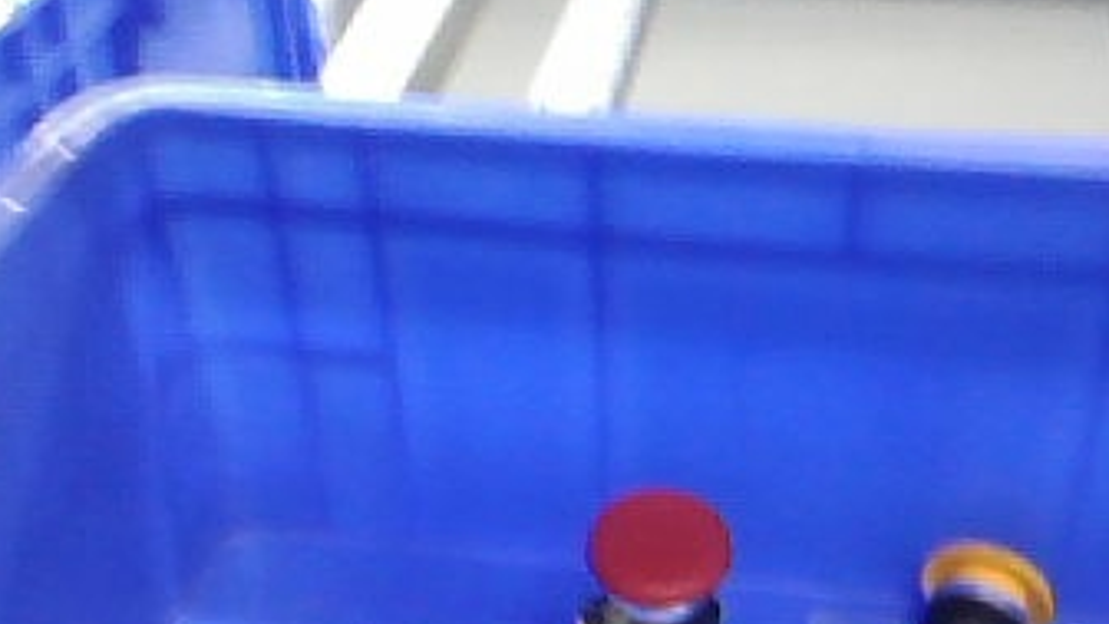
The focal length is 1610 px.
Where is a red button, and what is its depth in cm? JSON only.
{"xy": [661, 543], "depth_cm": 40.0}
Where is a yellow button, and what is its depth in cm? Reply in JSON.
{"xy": [985, 569], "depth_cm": 43.8}
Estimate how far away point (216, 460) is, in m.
0.483
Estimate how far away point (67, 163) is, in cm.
39.7
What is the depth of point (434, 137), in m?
0.406
